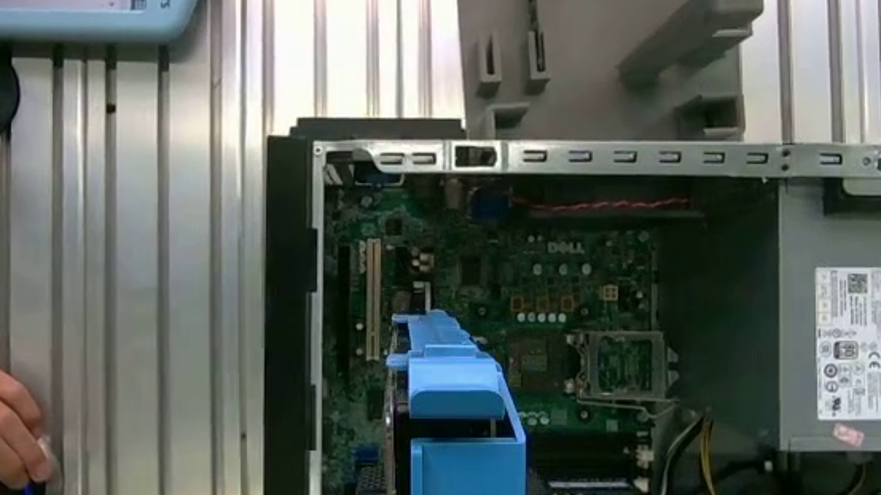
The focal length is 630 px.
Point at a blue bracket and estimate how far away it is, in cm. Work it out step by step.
Location: (467, 481)
Edge pixels: (411, 455), (524, 443)
Span in pixels = sqrt((524 - 411)^2 + (455 - 443)^2) = 114 px
Actual span ≈ 2.1 cm
Distance from the camera = focal length * actual span / span in pixels = 630 * 2.1 / 114 = 11.6 cm
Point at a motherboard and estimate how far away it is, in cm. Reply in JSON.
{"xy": [553, 287], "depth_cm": 45.8}
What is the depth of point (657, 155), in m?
0.305
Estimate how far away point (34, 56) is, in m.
0.479
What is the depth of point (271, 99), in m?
0.480
